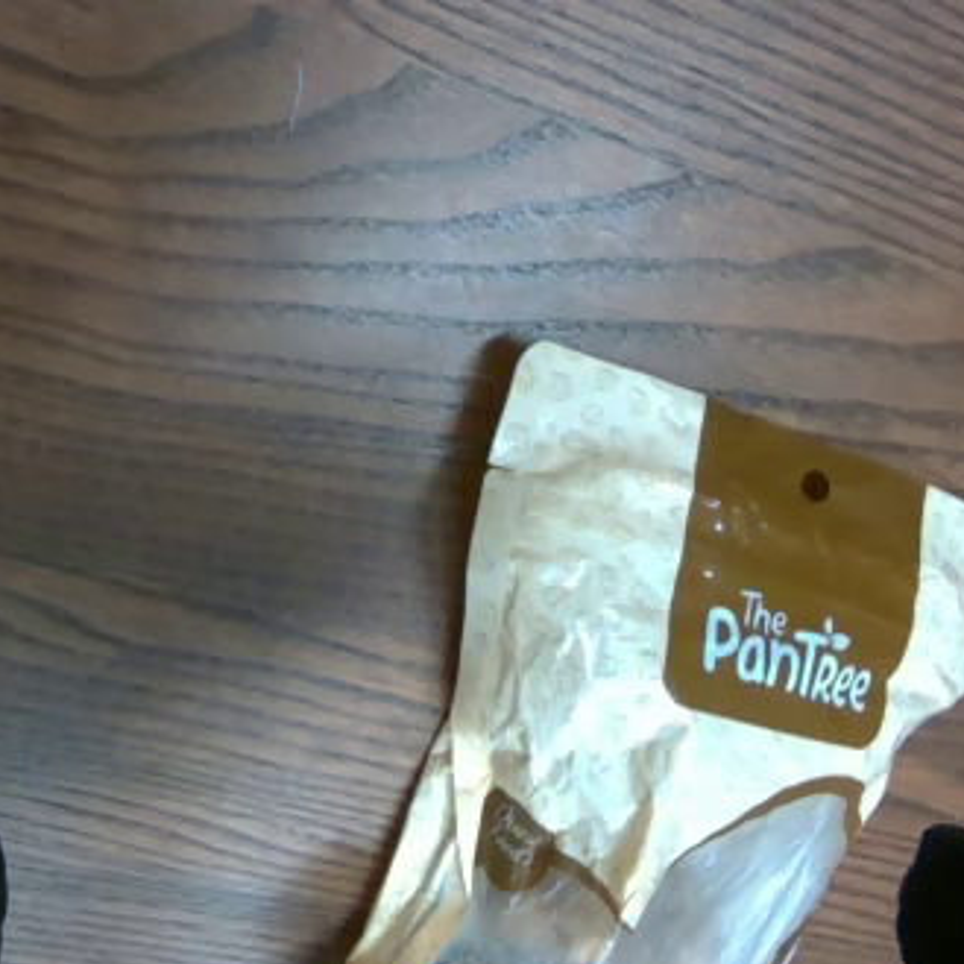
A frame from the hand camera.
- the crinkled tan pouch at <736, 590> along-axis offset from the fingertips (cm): 10.6
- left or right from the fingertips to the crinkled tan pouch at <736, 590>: right
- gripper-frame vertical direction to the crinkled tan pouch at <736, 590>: down
